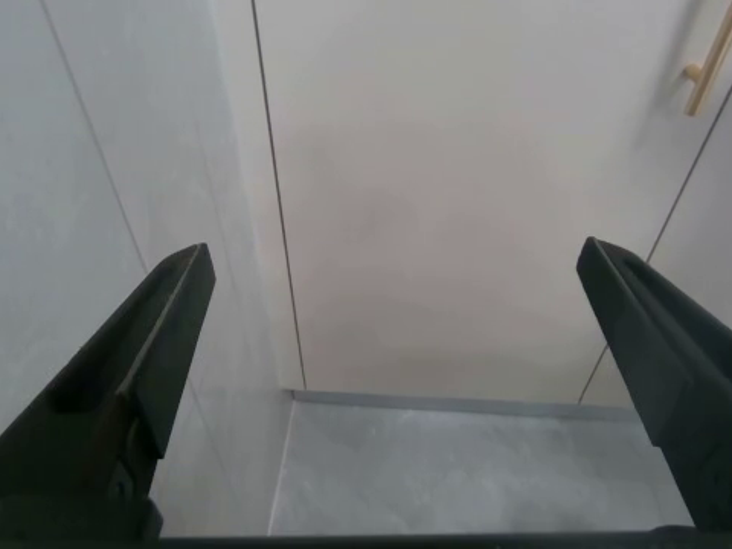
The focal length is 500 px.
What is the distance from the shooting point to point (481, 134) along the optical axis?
16.96 inches

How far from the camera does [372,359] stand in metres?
0.647

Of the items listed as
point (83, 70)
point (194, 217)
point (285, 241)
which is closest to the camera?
point (83, 70)

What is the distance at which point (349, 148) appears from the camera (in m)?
0.444

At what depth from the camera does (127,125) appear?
250 mm

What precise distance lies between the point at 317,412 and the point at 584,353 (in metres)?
0.396

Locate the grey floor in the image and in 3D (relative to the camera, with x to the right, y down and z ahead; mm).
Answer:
[455,473], at (128, 285, 710)

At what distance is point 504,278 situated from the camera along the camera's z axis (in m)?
0.544

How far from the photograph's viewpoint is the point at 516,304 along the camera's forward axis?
1.877 feet

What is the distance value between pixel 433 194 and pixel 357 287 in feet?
0.472

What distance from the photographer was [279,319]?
59.8 cm

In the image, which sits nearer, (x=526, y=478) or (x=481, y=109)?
(x=481, y=109)

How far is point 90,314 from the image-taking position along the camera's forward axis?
0.751 feet

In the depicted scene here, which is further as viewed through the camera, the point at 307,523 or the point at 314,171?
the point at 307,523

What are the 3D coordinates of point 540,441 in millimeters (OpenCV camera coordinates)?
(261, 250, 742)

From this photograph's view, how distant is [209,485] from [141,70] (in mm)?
316

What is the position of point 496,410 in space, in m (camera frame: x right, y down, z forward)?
(0.201, 0.211, 0.768)

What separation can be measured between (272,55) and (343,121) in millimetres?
77
